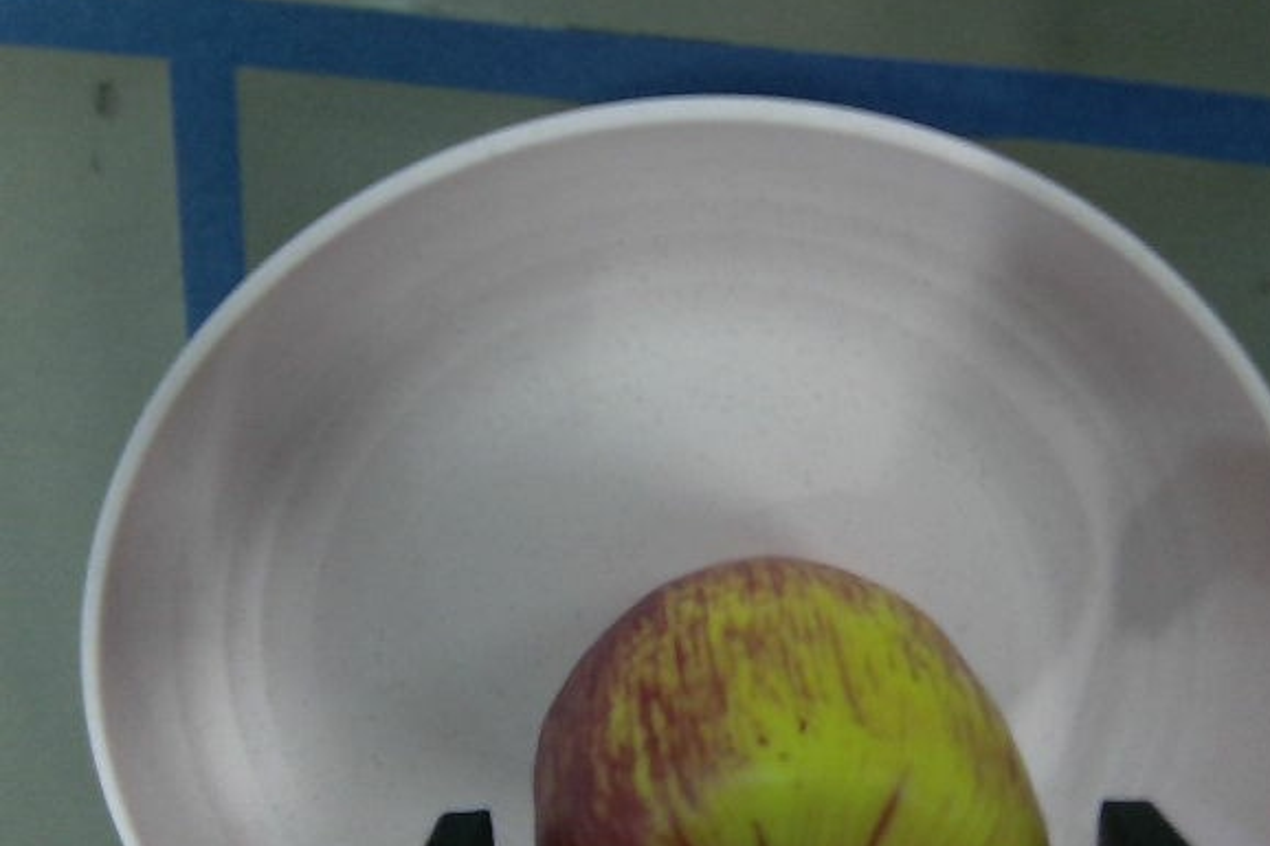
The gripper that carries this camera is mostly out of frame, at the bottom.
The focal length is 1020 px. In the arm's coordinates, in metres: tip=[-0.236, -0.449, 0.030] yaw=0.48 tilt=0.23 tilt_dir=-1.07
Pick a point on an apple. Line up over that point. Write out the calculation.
Apple: pixel (783, 796)
Where the gripper would land: (775, 732)
Error right in the image ≈ -0.003 m
Error up in the image ≈ 0.033 m, after correcting for the viewing angle (in raw pixels, the point is below the landing spot)
Image right, in the arm's axes = (cos(yaw), sin(yaw)) = (cos(0.48), sin(0.48)) = (0.887, 0.462)
Image up, in the arm's axes = (-sin(yaw), cos(yaw)) = (-0.462, 0.887)
Move = error right · image right + error up · image up = -0.003 · (0.887, 0.462) + 0.033 · (-0.462, 0.887) = (-0.018, 0.028) m
Goal = tip + move = (-0.236, -0.449) + (-0.018, 0.028) = (-0.254, -0.421) m
Length of the move = √((-0.018)² + 0.028²) = 0.033 m
Lined up before moving (within 0.02 m)? 0.033 ≥ 0.02, so no
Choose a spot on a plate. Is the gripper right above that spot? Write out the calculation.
Plate: pixel (618, 346)
Where the gripper would land: (775, 732)
Error right in the image ≈ -0.026 m
Error up in the image ≈ 0.072 m
Image right, in the arm's axes = (cos(yaw), sin(yaw)) = (cos(0.48), sin(0.48)) = (0.887, 0.462)
Image up, in the arm's axes = (-sin(yaw), cos(yaw)) = (-0.462, 0.887)
Move = error right · image right + error up · image up = -0.026 · (0.887, 0.462) + 0.072 · (-0.462, 0.887) = (-0.056, 0.052) m
Goal = tip + move = (-0.236, -0.449) + (-0.056, 0.052) = (-0.292, -0.397) m
Length of the move = √((-0.056)² + 0.052²) = 0.076 m
Lined up (within 0.02 m)? 0.076 ≥ 0.02, so no
